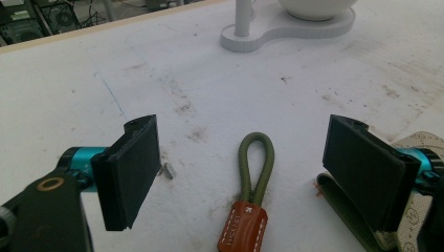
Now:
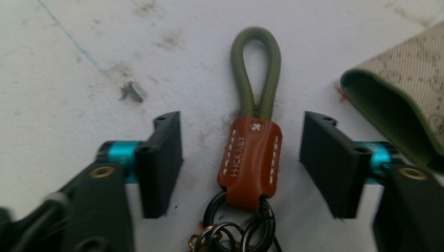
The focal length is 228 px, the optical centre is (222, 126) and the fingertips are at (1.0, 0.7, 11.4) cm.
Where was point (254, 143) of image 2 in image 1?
[245, 222]
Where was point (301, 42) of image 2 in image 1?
[291, 145]
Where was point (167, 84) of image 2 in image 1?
[191, 168]
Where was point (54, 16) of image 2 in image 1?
[122, 109]
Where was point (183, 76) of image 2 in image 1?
[203, 162]
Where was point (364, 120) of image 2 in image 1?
[334, 213]
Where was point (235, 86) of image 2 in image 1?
[238, 175]
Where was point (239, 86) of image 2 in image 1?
[241, 175]
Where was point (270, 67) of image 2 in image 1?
[266, 162]
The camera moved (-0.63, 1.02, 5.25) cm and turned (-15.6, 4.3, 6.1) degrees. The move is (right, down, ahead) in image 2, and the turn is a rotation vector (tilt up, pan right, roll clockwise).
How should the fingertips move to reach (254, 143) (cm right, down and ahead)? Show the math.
Same point in image 1: (245, 222)
Lens distortion: small
Corrected for the turn = (245, 222) rotated by (15.6, -4.3, -6.1) degrees = (233, 153)
Disparity in x = 233 - 254 = -21 px
Pixels from centre = 233 - 222 = 11 px
Depth = (focal length · move right - pixels from centre · move ahead) / disparity = (228 · (-0.63) - 11 · 5.25) / (-21) = (-143.64 - 57.75) / (-21) = -201.39 / (-21) = 9.6 cm
Right of the camera = (x - centre x) · depth / focal length = (254 - 222) · 9.6 / 228 = 1.3 cm
Down from the camera = (y - centre y) · depth / focal length = (143 - 126) · 9.6 / 228 = 0.7 cm
From the fingertips = (right, down, depth) - fingertips = (1.3, 0.7, 9.6) - (1.0, 0.7, 11.4) = (0.3, 0.0, -1.8) cm
Would the fingertips close on that exact spot? yes
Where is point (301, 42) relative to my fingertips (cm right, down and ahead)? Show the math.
Same point in image 1: (291, 145)
Lens distortion: small
Corrected for the turn = (291, 145) rotated by (15.6, -4.3, -6.1) degrees = (272, 76)
Disparity in y = 76 - 42 = 34 px
Pixels from centre = 76 - 126 = -50 px
Depth = (focal length · move down - pixels from centre · move ahead) / disparity = (228 · 1.02 - (-50) · 5.25) / 34 = (232.56 - (-262.5)) / 34 = 495.06 / 34 = 14.6 cm
Right of the camera = (x - centre x) · depth / focal length = (301 - 222) · 14.6 / 228 = 5.1 cm
Down from the camera = (y - centre y) · depth / focal length = (42 - 126) · 14.6 / 228 = -5.4 cm
From the fingertips = (right, down, depth) - fingertips = (5.1, -5.4, 14.6) - (1.0, 0.7, 11.4) = (4.1, -6.1, 3.2) cm
Would the fingertips close on that exact spot? no
